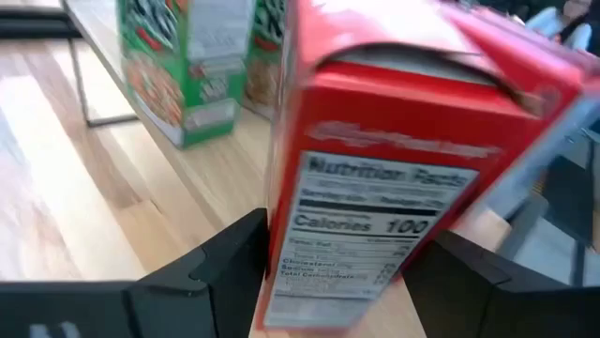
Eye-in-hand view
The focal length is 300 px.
[INFO] distance from camera to the surface at (369, 277): 3.6 inches.
[INFO] the surface at (191, 210) camera range: 13.4 inches.
[INFO] camera-nearest of the surface at (146, 23) and the surface at (259, 70): The surface at (146, 23).
[INFO] 3D dist the surface at (209, 137) to the surface at (146, 23): 2.9 inches.
